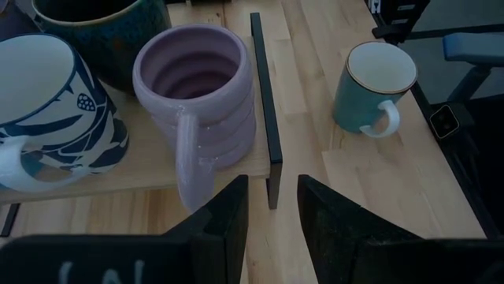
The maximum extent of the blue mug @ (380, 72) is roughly 0.135 m.
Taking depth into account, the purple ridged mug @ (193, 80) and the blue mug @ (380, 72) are 0.260 m apart.
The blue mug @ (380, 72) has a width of 0.085 m.
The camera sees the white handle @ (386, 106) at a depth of 0.342 m.
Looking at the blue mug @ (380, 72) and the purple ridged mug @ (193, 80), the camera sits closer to the purple ridged mug.
